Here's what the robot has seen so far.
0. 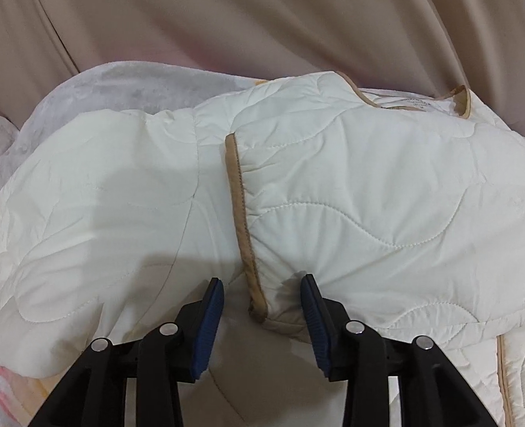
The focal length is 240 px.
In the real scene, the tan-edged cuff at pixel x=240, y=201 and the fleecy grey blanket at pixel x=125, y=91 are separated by 20.0 centimeters, point to point.
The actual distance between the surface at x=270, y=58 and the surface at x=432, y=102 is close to 21.9 centimeters.
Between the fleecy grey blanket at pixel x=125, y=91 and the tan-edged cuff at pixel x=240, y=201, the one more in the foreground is the tan-edged cuff.
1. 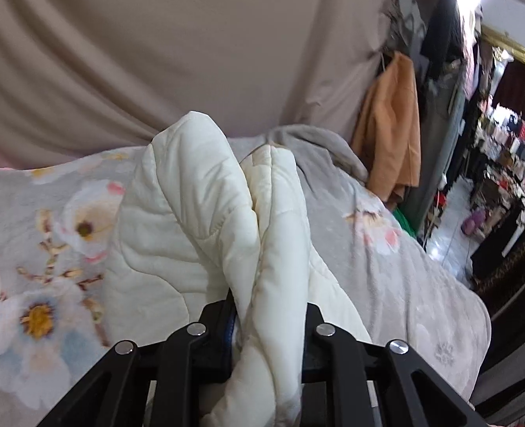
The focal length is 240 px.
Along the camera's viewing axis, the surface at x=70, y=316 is 23.9 centimeters out.
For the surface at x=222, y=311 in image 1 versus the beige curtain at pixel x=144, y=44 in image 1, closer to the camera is the surface at x=222, y=311 in image 1.
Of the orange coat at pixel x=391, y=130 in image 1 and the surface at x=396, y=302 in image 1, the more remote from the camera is the orange coat at pixel x=391, y=130 in image 1.
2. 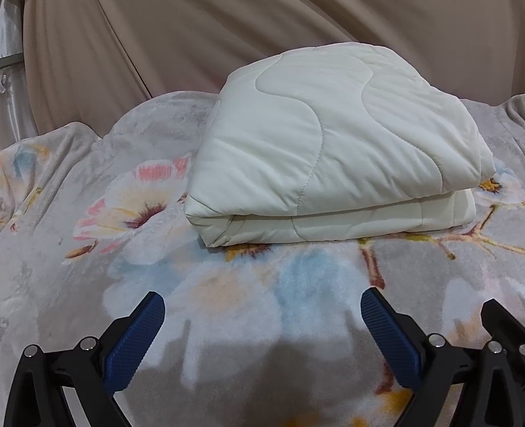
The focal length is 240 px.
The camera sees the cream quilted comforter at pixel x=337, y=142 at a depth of 15.3 centimeters.
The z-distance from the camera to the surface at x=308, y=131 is 16.1 centimeters.
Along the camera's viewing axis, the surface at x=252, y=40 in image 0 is 23.4 centimeters out.
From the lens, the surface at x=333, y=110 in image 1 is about 72.4 centimeters away.
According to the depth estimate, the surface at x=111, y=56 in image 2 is 40.8 centimeters from the camera.
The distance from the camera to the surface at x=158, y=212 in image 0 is 12.5 centimeters.
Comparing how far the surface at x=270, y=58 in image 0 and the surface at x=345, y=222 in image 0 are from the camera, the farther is the surface at x=270, y=58 in image 0.
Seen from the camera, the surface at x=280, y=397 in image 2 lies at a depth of 10.3 centimeters.
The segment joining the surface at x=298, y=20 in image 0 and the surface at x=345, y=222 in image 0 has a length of 23.6 centimeters.
